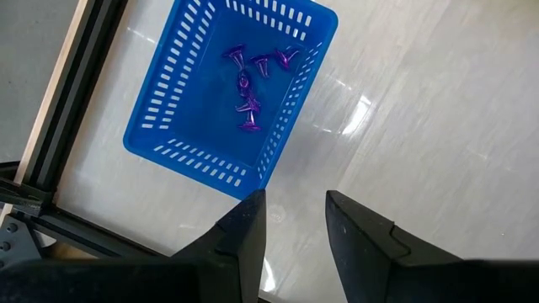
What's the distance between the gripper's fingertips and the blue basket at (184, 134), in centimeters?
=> I'd put it at 17.5cm.
